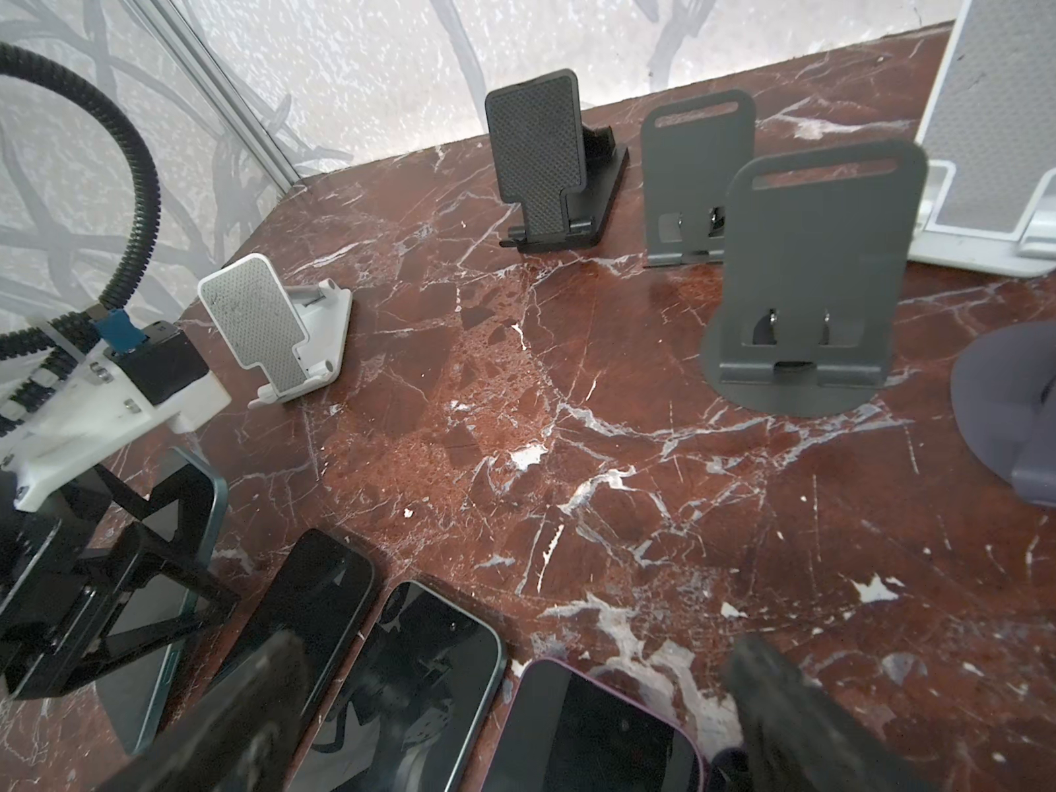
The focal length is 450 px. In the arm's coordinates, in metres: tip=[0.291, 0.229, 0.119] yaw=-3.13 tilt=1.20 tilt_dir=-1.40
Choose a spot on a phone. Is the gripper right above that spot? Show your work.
Phone: pixel (396, 732)
Where the gripper would land: (610, 714)
Error right in the picture ~ -0.093 m
Error up in the picture ~ -0.001 m
Picture right, in the arm's axes = (cos(yaw), sin(yaw)) = (cos(-3.13), sin(-3.13)) = (-1.000, -0.012)
Picture up, in the arm's axes = (-sin(yaw), cos(yaw)) = (0.012, -1.000)
Move = error right * picture right + error up * picture up = -0.093 * (-1.000, -0.012) + (-0.001) * (0.012, -1.000) = (0.093, 0.002) m
Goal = tip + move = (0.291, 0.229) + (0.093, 0.002) = (0.384, 0.231) m
Distance to move = sqrt(0.093**2 + 0.002**2) = 0.093 m
Lined up (within 0.02 m)? 0.093 >= 0.02, so no
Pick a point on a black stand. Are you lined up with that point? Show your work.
Black stand: pixel (559, 160)
Where the gripper would land: (610, 714)
Error right in the picture ~ 0.023 m (as if seen from straight overhead; perspective puts the point's pixel left of the landing spot)
Error up in the picture ~ 0.290 m
Picture right, in the arm's axes = (cos(yaw), sin(yaw)) = (cos(-3.13), sin(-3.13)) = (-1.000, -0.012)
Picture up, in the arm's axes = (-sin(yaw), cos(yaw)) = (0.012, -1.000)
Move = error right * picture right + error up * picture up = 0.023 * (-1.000, -0.012) + 0.290 * (0.012, -1.000) = (-0.020, -0.290) m
Goal = tip + move = (0.291, 0.229) + (-0.020, -0.290) = (0.271, -0.061) m
Distance to move = sqrt((-0.020)**2 + (-0.290)**2) = 0.291 m
Lined up (within 0.02 m)? 0.291 >= 0.02, so no
